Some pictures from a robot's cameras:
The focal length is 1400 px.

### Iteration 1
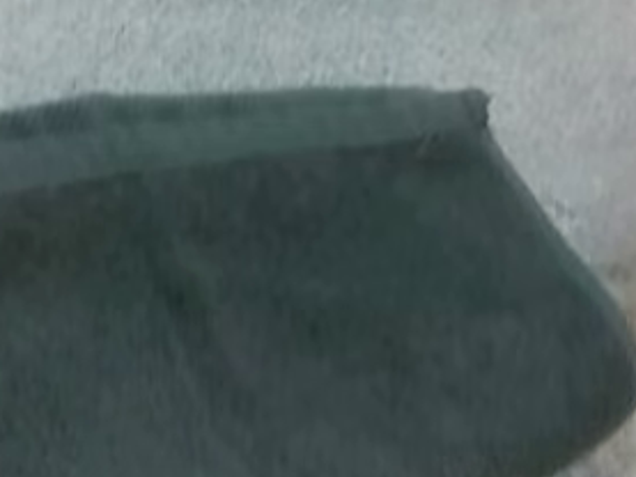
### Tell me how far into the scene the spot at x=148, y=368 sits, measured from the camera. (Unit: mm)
353

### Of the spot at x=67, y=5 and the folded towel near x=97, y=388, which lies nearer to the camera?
folded towel near x=97, y=388

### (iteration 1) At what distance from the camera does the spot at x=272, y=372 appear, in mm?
379


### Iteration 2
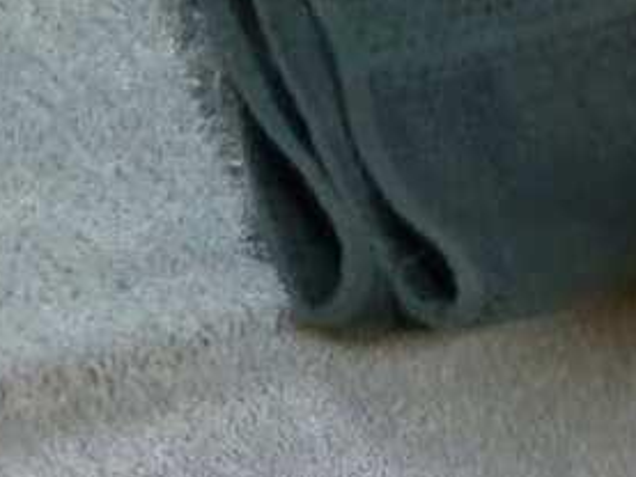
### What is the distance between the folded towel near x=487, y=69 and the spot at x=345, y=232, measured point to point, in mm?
69

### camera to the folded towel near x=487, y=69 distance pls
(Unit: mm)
382

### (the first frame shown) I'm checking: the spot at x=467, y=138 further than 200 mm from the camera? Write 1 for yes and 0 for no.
1

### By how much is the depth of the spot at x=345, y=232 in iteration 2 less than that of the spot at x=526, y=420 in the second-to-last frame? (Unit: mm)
63

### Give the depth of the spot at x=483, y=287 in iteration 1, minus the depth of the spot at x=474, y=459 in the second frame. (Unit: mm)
72

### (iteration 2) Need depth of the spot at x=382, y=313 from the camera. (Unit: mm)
355

